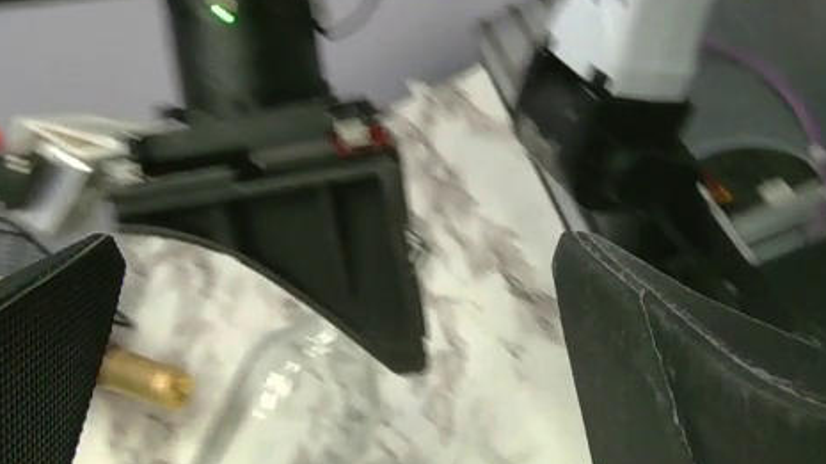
Relative to the hand, does the bottle at (270,429) fall on the left or right? For the bottle at (270,429), it's left.
how far till the fingertips are even with the bottle at (270,429) 107 mm from the fingertips.
